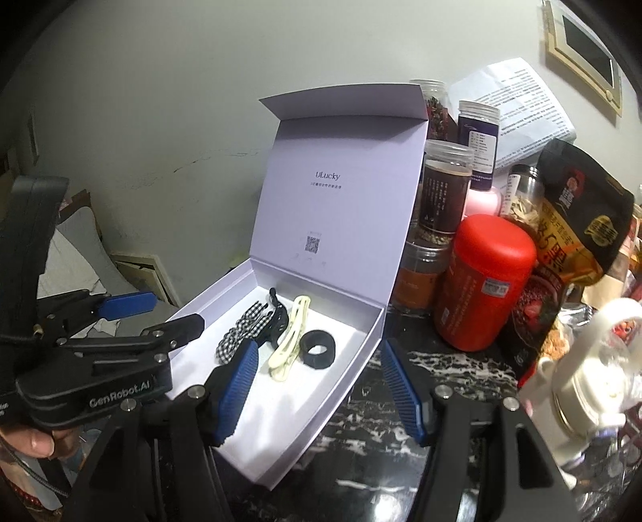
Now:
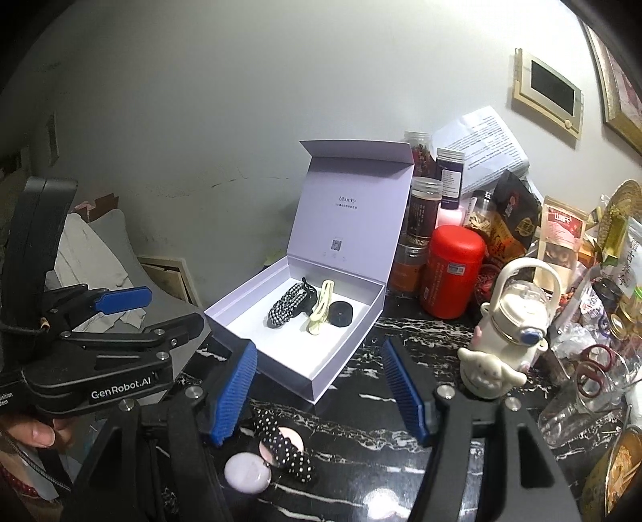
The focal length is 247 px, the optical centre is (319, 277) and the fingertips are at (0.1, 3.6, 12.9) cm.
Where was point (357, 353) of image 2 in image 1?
[339, 412]
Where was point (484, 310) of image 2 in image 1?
[542, 371]
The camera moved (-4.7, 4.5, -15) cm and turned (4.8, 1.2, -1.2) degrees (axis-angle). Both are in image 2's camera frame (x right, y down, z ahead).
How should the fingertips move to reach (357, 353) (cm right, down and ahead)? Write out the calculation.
Same point in image 1: (339, 412)
Lens distortion: too large to triangulate
Depth by eye: about 37.4 cm
Right of the camera: about 6.0 cm
Down from the camera: about 11.9 cm
Offset = (right, down, depth) - fingertips = (6.0, 11.9, 37.4) - (0.1, 3.6, 12.9) = (5.9, 8.3, 24.5) cm
Between the fingers? no
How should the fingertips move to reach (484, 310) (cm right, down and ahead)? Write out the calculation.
Same point in image 1: (542, 371)
Lens distortion: too large to triangulate
Depth by eye: about 26.9 cm
Right of the camera: about 21.7 cm
Down from the camera: about 4.3 cm
Offset = (right, down, depth) - fingertips = (21.7, 4.3, 26.9) - (0.1, 3.6, 12.9) = (21.6, 0.7, 14.0) cm
Between the fingers? no
